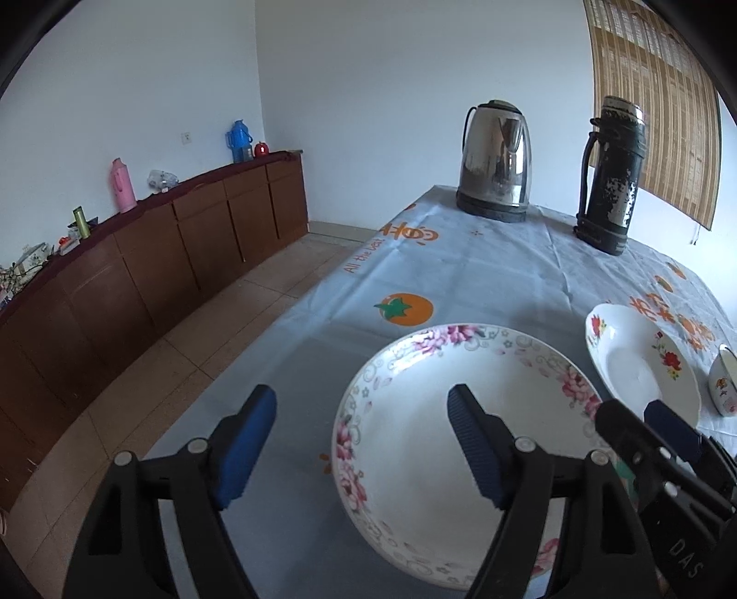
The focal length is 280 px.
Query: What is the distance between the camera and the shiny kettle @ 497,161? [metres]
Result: 0.436 metres
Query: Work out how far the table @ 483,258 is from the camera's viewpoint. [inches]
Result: 14.1 inches
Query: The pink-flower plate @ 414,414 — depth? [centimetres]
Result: 17.7 centimetres
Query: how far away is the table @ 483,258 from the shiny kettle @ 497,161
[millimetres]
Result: 246 millimetres
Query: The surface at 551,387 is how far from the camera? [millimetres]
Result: 166 millimetres
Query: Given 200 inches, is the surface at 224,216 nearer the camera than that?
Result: yes
